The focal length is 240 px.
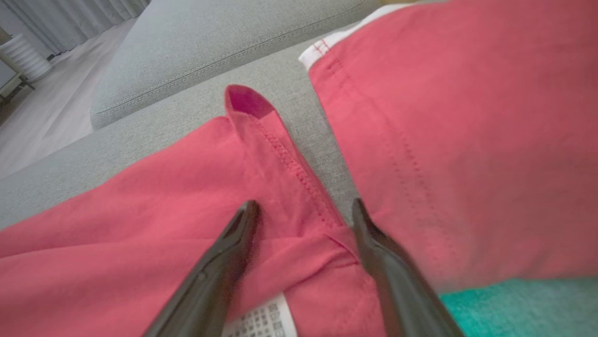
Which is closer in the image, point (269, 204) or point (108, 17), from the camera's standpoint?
point (269, 204)

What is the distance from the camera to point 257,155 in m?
0.107

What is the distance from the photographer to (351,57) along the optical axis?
0.399ft

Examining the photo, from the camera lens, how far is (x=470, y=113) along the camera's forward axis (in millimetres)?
70

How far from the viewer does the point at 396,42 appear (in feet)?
0.357

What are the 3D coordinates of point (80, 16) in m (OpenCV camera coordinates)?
(-2.461, -1.713, 2.643)

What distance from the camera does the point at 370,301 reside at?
74 millimetres

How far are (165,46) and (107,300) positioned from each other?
16.89 inches

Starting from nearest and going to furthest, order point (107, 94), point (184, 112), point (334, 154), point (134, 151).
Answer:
point (334, 154) → point (134, 151) → point (184, 112) → point (107, 94)

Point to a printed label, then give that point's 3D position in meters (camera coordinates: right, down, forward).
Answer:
(263, 323), at (-0.012, 0.052, 0.075)

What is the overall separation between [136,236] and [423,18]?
0.166 metres

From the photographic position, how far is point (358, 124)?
80 millimetres

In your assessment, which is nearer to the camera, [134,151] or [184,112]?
[134,151]

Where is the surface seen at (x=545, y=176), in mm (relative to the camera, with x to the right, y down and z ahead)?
(66, 2, 59)

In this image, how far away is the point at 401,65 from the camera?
0.324 ft

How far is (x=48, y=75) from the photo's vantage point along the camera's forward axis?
2.252 meters

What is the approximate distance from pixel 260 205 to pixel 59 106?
2180 millimetres

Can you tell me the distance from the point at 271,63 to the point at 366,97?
16.3cm
